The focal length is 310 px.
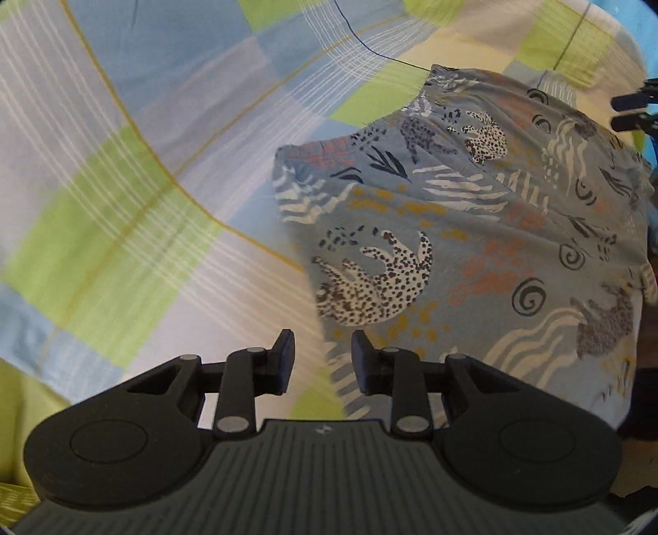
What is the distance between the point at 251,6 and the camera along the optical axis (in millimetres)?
233

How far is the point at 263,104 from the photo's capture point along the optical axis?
0.973 feet

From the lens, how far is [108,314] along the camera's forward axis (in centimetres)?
21.2

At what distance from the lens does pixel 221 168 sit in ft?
0.901

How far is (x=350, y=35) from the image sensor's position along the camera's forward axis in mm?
364

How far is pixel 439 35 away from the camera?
39.9 cm

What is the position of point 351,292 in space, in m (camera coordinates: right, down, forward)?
(0.017, 0.021, 0.218)

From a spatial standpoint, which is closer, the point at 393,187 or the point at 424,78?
the point at 393,187

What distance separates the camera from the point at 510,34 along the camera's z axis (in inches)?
14.59

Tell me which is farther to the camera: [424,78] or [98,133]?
[424,78]

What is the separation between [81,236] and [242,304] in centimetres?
14.4

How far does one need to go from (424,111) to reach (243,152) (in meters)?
0.191

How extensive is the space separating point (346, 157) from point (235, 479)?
26.3 cm

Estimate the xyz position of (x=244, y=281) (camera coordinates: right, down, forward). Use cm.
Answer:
(-6.8, 1.5, 24.9)

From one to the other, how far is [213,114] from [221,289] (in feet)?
0.527

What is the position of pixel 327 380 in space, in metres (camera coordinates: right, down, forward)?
(0.001, 0.083, 0.210)

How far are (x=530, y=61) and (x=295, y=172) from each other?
1.586 feet

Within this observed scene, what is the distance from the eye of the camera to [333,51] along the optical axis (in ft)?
1.156

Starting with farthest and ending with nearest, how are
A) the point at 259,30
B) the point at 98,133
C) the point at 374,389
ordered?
the point at 259,30
the point at 98,133
the point at 374,389

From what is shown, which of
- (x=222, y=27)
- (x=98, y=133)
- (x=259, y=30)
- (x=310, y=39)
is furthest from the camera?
(x=310, y=39)

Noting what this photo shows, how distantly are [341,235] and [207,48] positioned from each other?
0.694 feet

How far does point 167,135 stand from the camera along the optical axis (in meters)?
0.218

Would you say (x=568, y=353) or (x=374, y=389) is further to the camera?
(x=568, y=353)
